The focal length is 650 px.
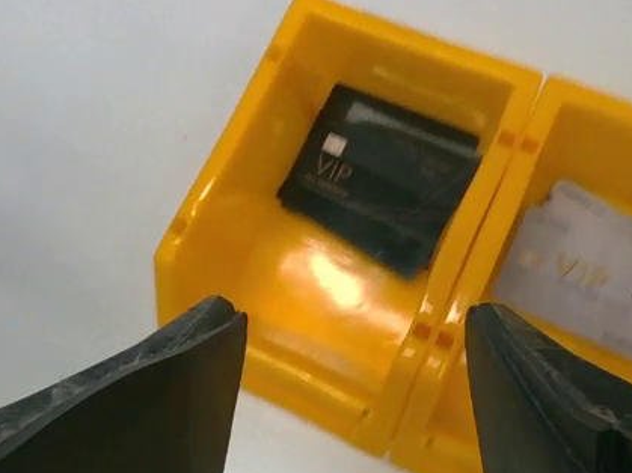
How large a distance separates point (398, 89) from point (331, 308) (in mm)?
116

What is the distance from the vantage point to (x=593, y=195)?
1.027 ft

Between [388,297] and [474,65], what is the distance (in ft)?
0.407

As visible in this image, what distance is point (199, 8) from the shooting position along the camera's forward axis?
0.403 metres

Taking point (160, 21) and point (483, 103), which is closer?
point (483, 103)

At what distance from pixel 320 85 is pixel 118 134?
0.429 ft

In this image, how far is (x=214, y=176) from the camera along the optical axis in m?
0.289

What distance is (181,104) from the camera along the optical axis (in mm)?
388

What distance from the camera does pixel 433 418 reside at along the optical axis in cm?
27.0

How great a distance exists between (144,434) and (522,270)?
0.261m

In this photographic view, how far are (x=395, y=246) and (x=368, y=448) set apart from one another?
9.9 cm

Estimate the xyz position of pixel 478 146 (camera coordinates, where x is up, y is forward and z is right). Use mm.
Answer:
(45, 322, 82)

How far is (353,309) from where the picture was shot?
0.335 m

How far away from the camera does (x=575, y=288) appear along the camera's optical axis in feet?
1.011

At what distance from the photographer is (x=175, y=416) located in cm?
10.2

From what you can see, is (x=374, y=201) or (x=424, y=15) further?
(x=424, y=15)

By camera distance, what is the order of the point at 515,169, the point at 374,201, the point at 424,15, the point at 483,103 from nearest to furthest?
1. the point at 515,169
2. the point at 483,103
3. the point at 374,201
4. the point at 424,15

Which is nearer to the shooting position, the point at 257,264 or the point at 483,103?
the point at 483,103

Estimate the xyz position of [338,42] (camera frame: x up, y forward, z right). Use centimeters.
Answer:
(9.1, 30.5, 1.1)

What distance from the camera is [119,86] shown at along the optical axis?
1.308 feet

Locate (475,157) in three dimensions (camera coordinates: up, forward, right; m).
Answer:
(0.040, 0.325, 0.081)

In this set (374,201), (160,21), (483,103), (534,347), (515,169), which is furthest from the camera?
(160,21)

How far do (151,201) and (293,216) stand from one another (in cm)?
8.4
